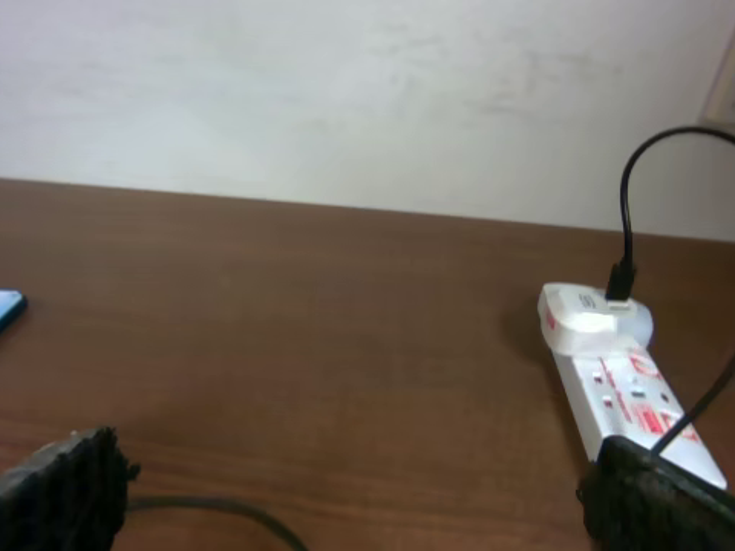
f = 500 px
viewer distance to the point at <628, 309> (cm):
34.3
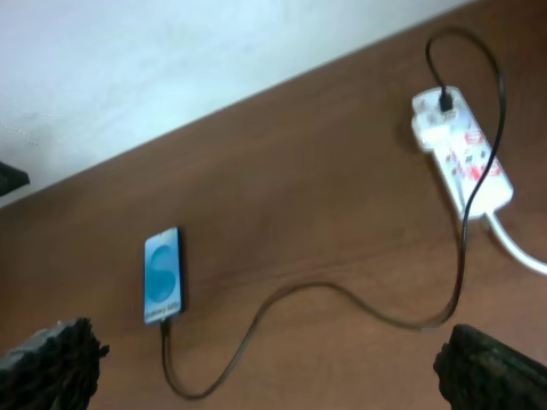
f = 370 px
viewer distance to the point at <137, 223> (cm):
71.0
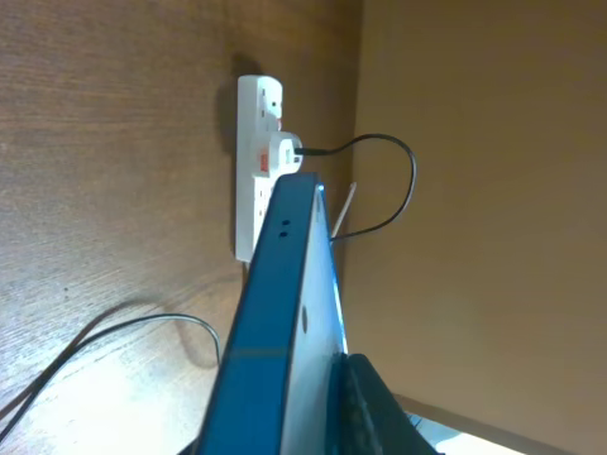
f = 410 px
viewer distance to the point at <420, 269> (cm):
79.3
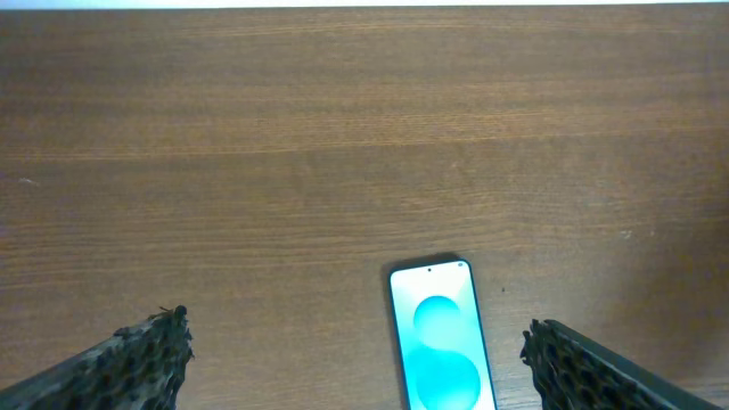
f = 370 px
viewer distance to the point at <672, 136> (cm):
38.4
